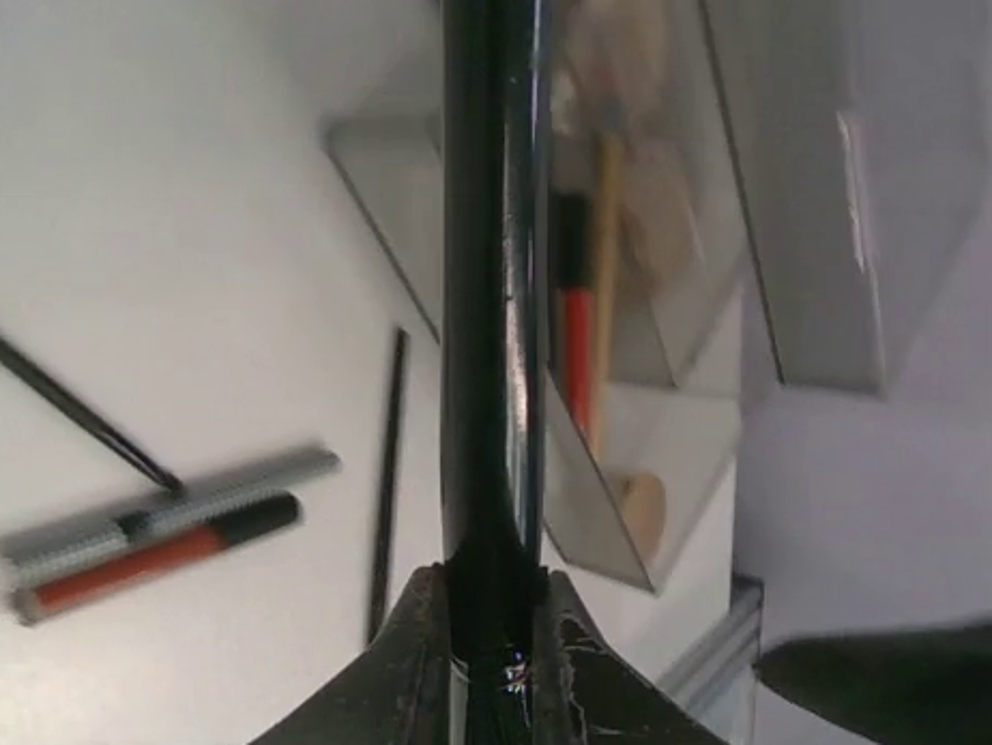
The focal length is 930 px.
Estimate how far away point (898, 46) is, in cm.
49.5
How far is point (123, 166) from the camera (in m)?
0.276
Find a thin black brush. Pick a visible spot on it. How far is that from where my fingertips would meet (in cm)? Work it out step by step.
Where the fingertips would meet: pixel (495, 586), depth: about 14.9 cm
Thin black brush: pixel (497, 488), depth: about 12.6 cm
Ahead = object depth - fingertip depth = 12.6 - 14.9 = -2.3 cm
Right of the fingertips: about 0.0 cm
Down from the fingertips: about -1.6 cm
Total distance = sqrt(ahead^2 + right^2 + down^2) = sqrt((-2.3)^2 + 0.0^2 + (-1.6)^2) = 2.8 cm
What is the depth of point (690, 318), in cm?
48.9
